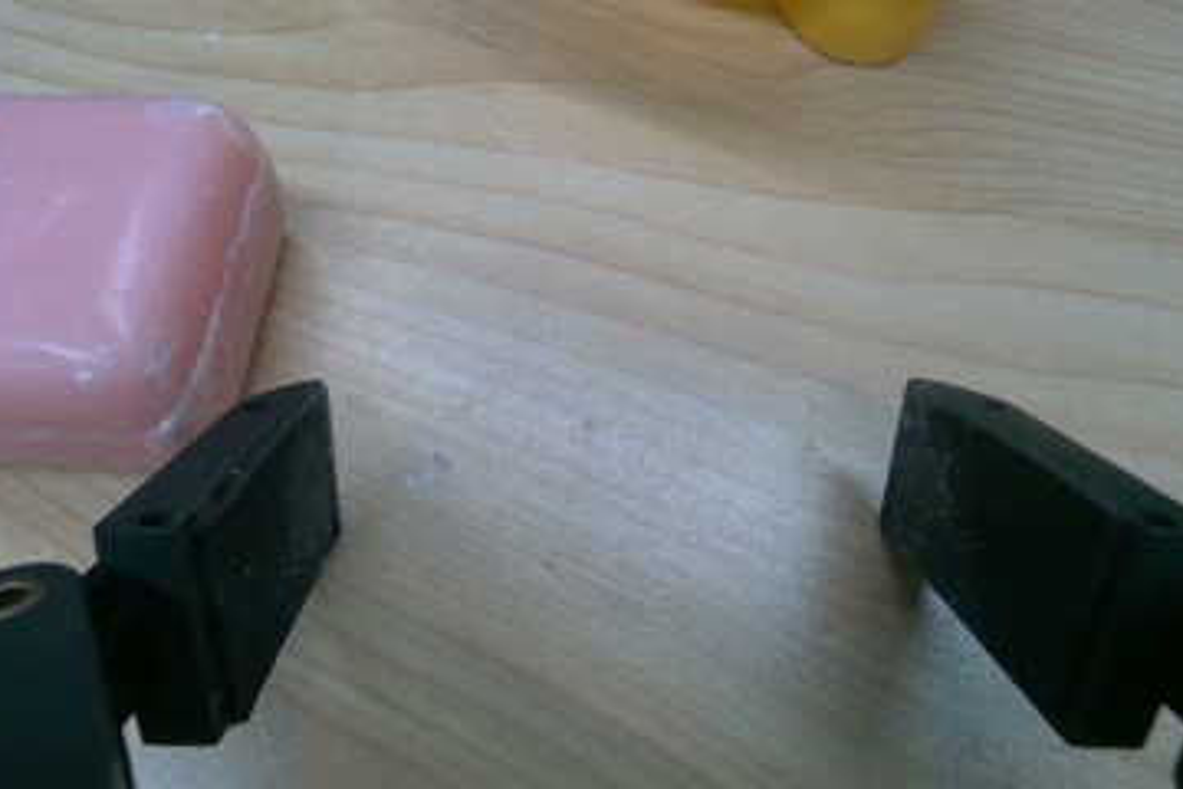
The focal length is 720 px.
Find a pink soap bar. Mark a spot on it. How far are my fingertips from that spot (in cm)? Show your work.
Where the fingertips would meet: at (607, 435), depth ≈ 11.2 cm
Pink soap bar: at (70, 218), depth ≈ 9.4 cm
Ahead = object depth - fingertip depth = 9.4 - 11.2 = -1.8 cm
Right of the fingertips ≈ -7.2 cm
Down from the fingertips ≈ -3.0 cm
Distance = √(ahead² + right² + down²) = √((-1.8)² + (-7.2)² + (-3.0)²) = 8.0 cm
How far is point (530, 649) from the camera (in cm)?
9.4
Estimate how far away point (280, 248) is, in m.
0.126
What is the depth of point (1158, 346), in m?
0.114
